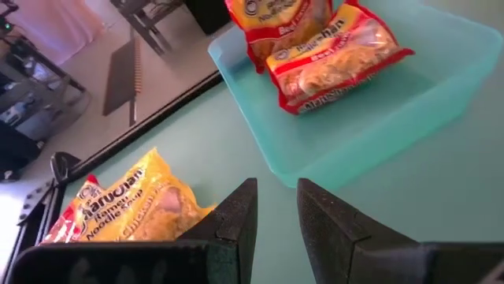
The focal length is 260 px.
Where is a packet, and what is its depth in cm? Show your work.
Position in the image: (319, 68)
Edges: (278, 87), (385, 24)
Size in the image = √((385 - 278)² + (87 - 24)²) = 124 px
True size ≈ 12.5 cm
Distance from the camera = focal length × true size / size in the image = 260 × 12.5 / 124 = 26.2 cm
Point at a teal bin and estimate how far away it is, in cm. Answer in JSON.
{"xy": [323, 145], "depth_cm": 25.8}
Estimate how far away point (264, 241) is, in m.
0.232
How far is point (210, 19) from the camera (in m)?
2.438
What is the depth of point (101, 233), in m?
0.256
